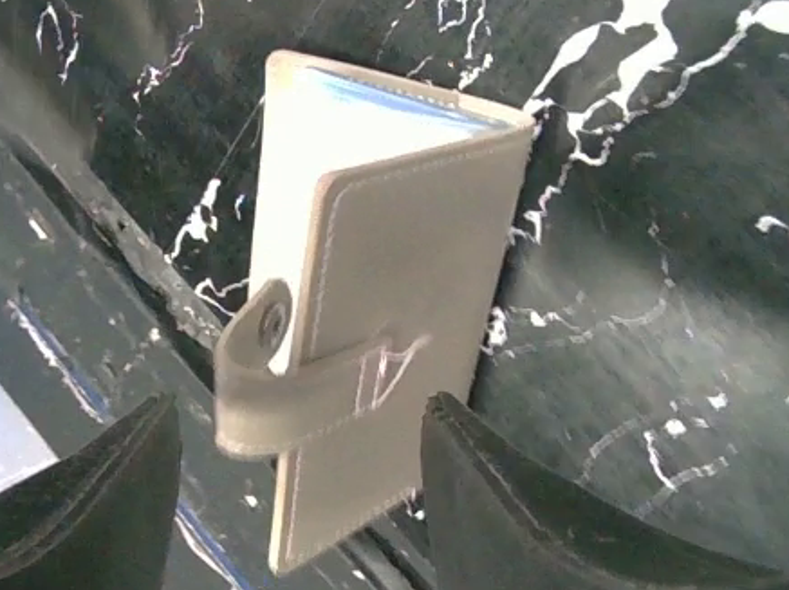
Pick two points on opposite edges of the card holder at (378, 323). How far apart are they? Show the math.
Physical size ≈ 13.2 cm
Edges: (290, 569), (405, 79)
Apparent size = √((405 - 290)² + (569 - 79)²) = 503 px
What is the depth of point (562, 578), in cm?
6.4
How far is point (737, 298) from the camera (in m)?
0.183
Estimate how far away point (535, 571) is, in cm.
7.1
